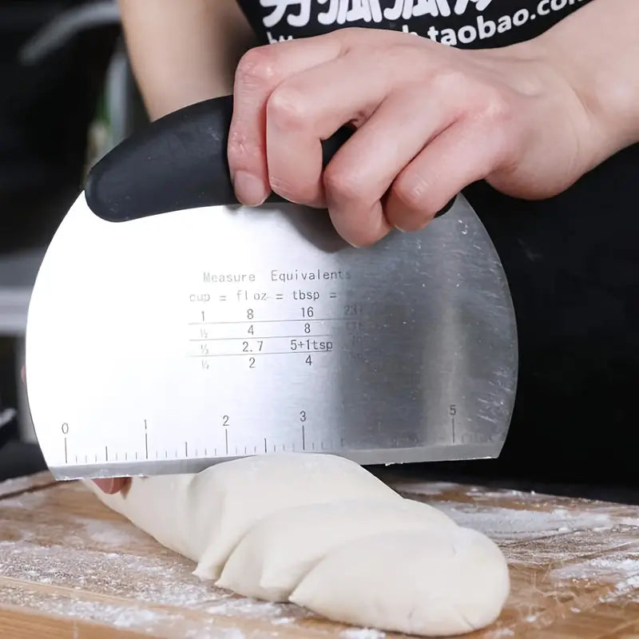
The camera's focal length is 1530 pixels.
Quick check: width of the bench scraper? Something like 160 mm.
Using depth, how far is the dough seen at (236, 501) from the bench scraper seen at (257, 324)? Roughly 60 mm in a straight line.
